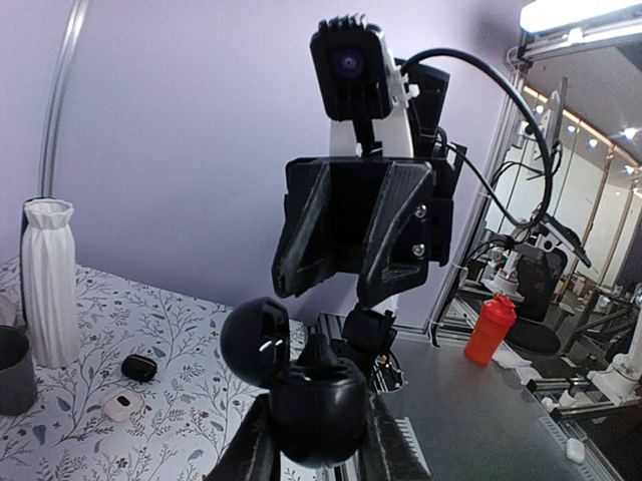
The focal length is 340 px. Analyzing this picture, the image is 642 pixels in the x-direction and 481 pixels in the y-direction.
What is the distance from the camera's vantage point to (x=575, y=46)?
426 millimetres

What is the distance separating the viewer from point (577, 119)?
333.2 cm

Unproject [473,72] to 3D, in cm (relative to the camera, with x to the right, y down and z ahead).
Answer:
(35.2, -36.7, 65.5)

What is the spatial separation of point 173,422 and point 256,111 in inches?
22.81

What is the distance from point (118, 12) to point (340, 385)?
865 millimetres

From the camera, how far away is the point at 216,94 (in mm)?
645

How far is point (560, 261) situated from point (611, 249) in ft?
8.336

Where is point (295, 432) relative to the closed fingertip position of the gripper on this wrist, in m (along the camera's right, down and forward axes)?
(-0.005, -0.006, -0.023)

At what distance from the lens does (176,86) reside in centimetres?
63.4

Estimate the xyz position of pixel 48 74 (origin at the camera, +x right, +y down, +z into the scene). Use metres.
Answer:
(-0.610, -0.366, 0.549)

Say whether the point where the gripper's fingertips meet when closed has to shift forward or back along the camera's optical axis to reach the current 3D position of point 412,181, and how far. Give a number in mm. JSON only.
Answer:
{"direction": "forward", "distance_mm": 61}

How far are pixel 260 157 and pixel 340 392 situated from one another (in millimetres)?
661

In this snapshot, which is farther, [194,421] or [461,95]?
[461,95]

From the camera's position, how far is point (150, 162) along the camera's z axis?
67.6 centimetres

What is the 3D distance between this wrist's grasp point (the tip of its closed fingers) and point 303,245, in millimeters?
71

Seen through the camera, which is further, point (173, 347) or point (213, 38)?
point (213, 38)

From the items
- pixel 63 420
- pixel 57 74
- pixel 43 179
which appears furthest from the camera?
pixel 43 179

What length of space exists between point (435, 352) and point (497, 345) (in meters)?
0.155

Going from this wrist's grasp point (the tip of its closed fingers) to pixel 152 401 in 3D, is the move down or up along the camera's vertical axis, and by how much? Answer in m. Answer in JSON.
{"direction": "down", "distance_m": 0.182}

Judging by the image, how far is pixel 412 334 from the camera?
0.806 m

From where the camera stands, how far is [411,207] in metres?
0.150

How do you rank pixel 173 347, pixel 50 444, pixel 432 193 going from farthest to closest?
pixel 173 347 > pixel 50 444 > pixel 432 193

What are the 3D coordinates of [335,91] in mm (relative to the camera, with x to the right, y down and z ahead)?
(9, -73, 162)

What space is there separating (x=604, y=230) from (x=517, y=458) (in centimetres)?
469.6

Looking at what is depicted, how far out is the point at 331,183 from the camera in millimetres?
187

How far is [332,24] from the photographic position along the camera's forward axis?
0.453ft

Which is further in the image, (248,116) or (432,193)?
(248,116)
